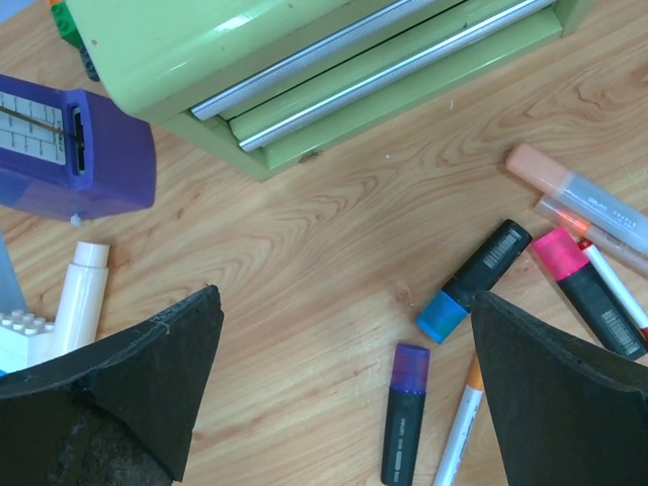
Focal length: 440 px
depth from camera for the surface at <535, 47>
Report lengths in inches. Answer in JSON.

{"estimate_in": 12.8}

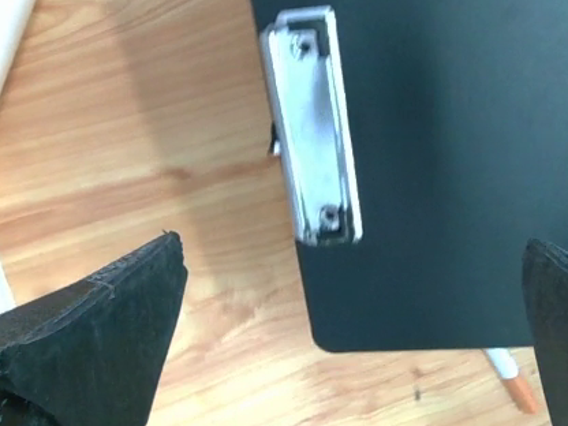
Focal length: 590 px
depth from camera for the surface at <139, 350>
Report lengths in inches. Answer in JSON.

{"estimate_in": 4.9}

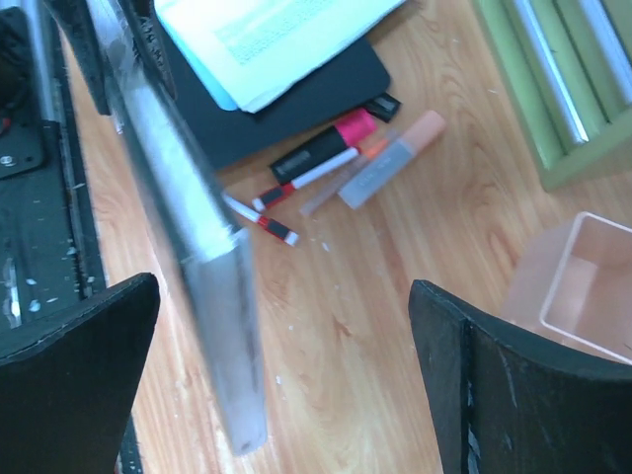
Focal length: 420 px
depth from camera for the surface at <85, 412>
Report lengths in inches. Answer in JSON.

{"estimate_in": 3.9}

